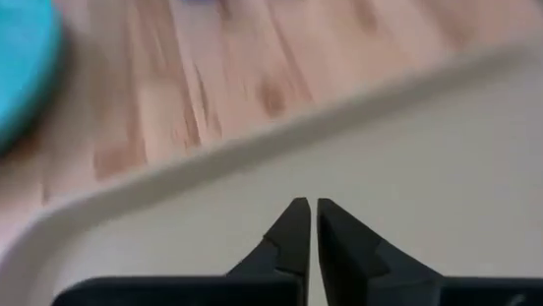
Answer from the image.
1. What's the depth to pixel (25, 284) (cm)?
about 22.7 cm
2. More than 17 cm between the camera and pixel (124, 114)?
yes
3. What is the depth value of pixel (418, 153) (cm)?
about 22.6 cm
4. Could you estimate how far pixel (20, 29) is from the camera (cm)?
about 33.8 cm
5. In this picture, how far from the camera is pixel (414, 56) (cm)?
about 26.0 cm
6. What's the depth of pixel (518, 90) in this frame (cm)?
about 23.2 cm
